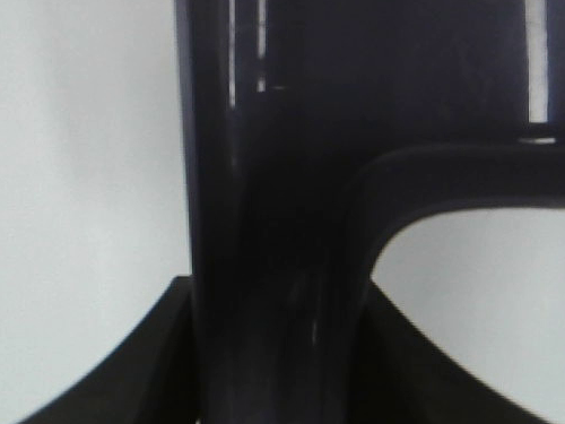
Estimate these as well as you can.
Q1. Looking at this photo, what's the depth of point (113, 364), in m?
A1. 0.084 m

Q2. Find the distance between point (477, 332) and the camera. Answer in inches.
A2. 7.7 in

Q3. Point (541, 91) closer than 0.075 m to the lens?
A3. No

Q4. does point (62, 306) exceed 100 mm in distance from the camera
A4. Yes

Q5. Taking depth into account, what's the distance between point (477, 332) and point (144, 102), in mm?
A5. 134 mm

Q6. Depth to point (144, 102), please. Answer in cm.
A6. 16.4 cm

